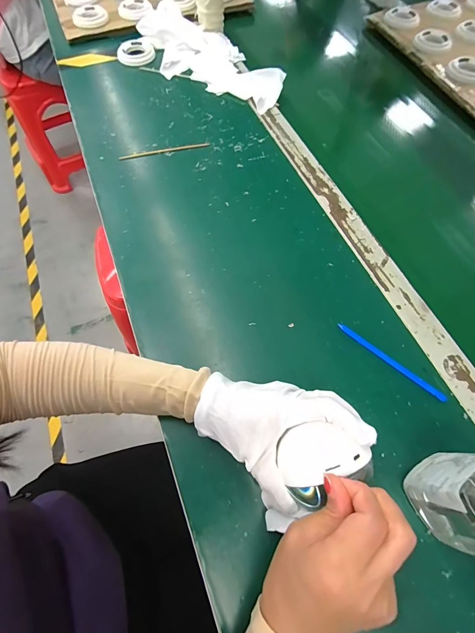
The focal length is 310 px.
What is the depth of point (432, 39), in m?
0.629
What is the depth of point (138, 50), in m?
0.612
